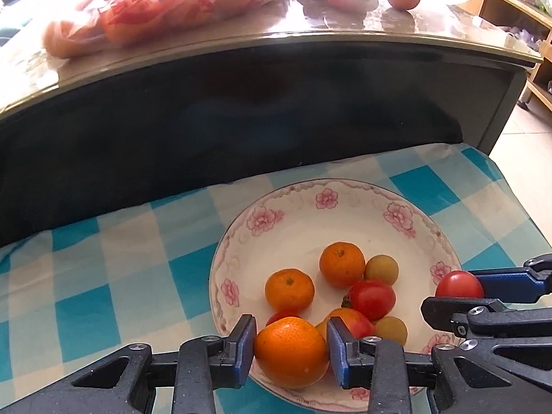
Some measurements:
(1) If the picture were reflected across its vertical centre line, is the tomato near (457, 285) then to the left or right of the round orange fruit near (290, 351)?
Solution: left
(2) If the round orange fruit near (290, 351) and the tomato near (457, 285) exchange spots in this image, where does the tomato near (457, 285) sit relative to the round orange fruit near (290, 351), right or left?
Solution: left
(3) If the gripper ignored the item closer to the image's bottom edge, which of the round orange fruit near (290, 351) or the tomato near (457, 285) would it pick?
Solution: the tomato
